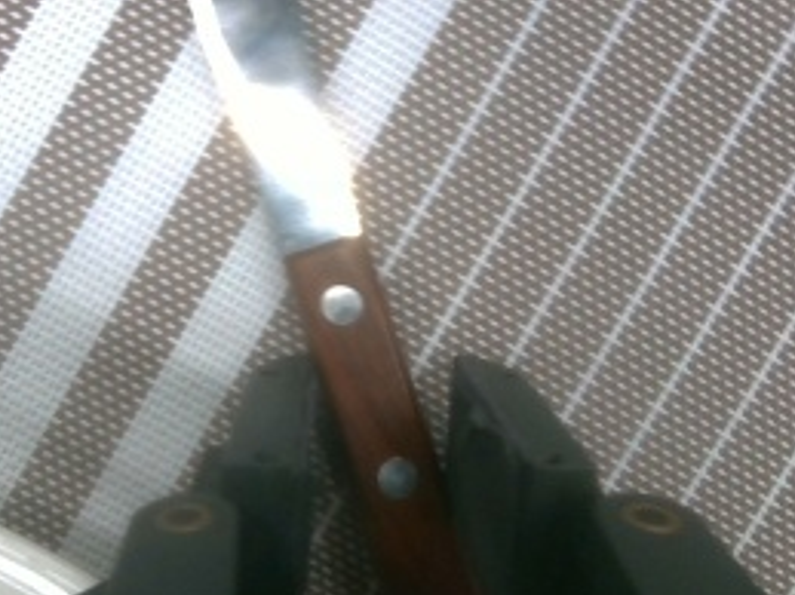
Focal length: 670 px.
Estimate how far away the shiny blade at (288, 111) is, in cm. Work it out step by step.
Actual size ~ 1.4 cm
Edge pixels: (238, 128), (317, 102)
Size in pixels = sqrt((317 - 238)**2 + (128 - 102)**2) = 83 px
Depth = focal length * actual size / size in pixels = 670 * 1.4 / 83 = 11.3 cm
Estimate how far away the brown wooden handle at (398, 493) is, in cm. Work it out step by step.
Actual size ~ 1.1 cm
Edge pixels: (361, 505), (440, 480)
Size in pixels = sqrt((440 - 361)**2 + (505 - 480)**2) = 83 px
Depth = focal length * actual size / size in pixels = 670 * 1.1 / 83 = 8.9 cm
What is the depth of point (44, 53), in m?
0.108
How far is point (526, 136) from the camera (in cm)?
11.2
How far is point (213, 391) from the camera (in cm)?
11.3
